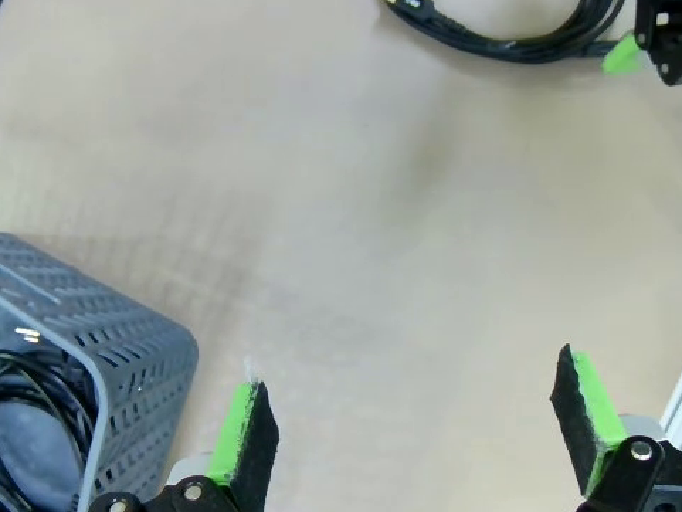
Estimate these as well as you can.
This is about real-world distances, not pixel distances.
### Distance between the spot at x=236, y=359 and the spot at x=217, y=46 please
0.206m or so.

### Depth of the spot at x=236, y=359 minus depth of the spot at x=213, y=509?
The spot at x=236, y=359 sits 0.231m further back.

### What's the camera depth reading for the spot at x=328, y=426?
That's 0.308m.

